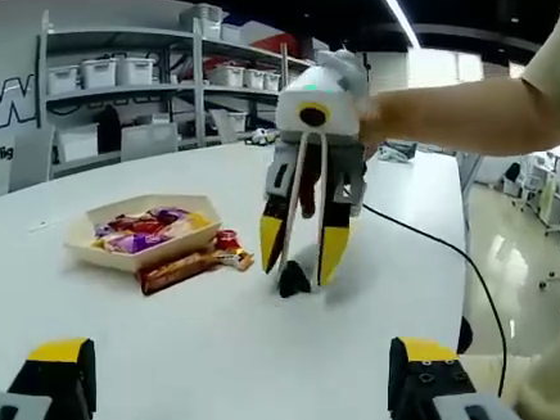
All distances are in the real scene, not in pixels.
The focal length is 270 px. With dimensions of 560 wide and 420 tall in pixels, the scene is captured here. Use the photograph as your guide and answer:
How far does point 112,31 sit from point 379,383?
104.02 inches

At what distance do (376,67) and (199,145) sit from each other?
4.257m

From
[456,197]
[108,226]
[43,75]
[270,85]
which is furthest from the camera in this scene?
[270,85]

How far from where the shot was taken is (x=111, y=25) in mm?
1977

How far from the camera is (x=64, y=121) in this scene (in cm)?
183.5

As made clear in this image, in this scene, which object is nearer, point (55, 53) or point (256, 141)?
point (256, 141)

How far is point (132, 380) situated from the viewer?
5.14 inches

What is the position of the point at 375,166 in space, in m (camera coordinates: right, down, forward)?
(0.336, -0.152, 0.902)

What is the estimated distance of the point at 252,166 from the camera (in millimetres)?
827

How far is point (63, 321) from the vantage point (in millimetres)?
165

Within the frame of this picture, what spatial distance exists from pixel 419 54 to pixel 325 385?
595.4 centimetres

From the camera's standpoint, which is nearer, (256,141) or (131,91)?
(256,141)

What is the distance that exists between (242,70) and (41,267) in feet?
10.624

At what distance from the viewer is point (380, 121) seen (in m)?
0.294

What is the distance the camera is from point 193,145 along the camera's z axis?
8.481ft

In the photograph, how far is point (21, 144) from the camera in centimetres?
105.0

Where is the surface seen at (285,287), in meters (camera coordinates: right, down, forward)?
(0.006, 0.070, 0.242)

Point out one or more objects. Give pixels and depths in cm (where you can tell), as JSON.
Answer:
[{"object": "tray", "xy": [156, 230]}, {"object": "counter", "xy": [208, 352], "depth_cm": 16.6}]
